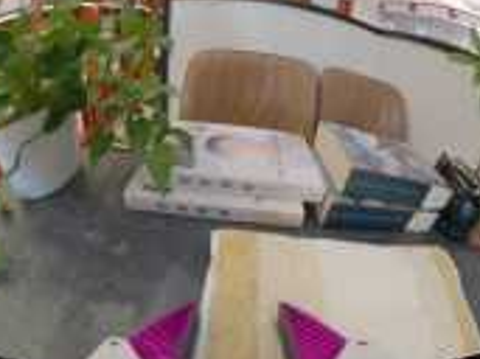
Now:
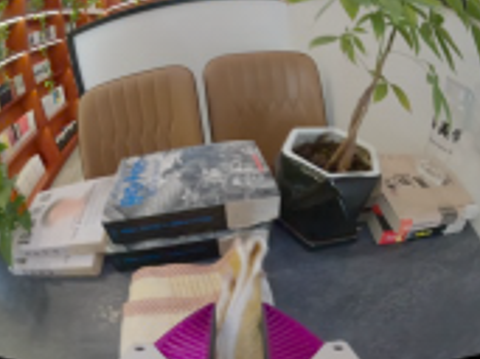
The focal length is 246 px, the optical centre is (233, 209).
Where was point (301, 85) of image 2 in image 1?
[391, 116]
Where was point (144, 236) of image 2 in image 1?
[371, 195]
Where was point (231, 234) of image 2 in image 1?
[422, 212]
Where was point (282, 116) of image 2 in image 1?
hidden
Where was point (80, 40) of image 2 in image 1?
[176, 5]
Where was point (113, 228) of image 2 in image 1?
[356, 177]
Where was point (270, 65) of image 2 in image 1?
[371, 90]
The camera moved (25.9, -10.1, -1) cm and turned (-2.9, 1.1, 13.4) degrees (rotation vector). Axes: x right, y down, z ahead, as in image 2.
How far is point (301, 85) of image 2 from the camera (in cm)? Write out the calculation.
Same point in image 1: (391, 116)
Lens distortion: too large to triangulate
Depth ≈ 77.0 cm
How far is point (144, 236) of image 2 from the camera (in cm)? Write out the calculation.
Same point in image 1: (371, 195)
Lens distortion: too large to triangulate
Depth ≈ 27.3 cm
